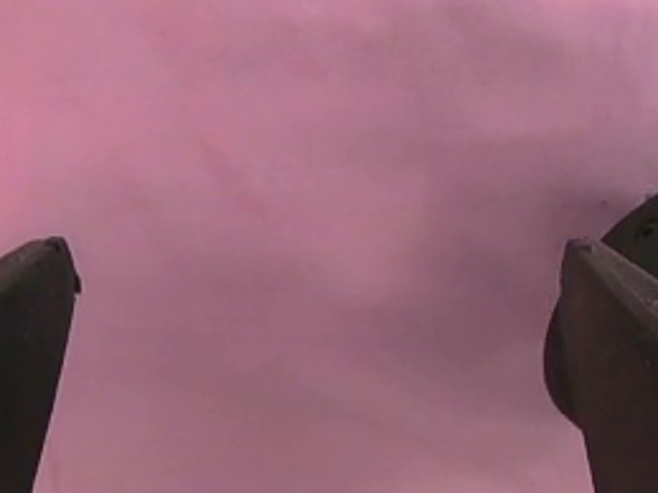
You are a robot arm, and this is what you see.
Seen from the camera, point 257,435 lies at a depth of 32.2 centimetres.
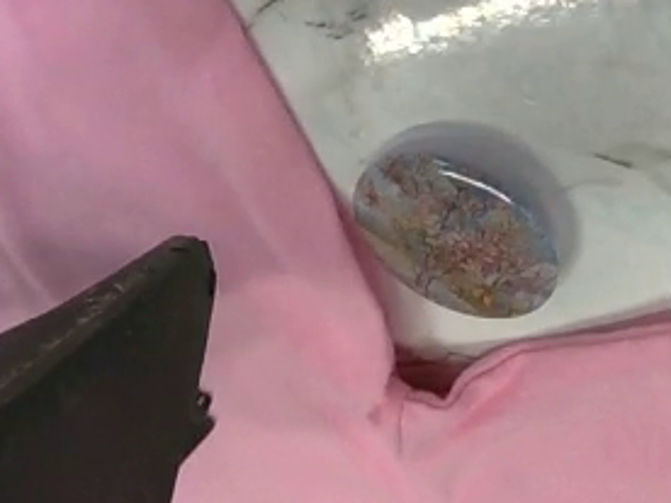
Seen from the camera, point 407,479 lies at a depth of 25.3 centimetres.
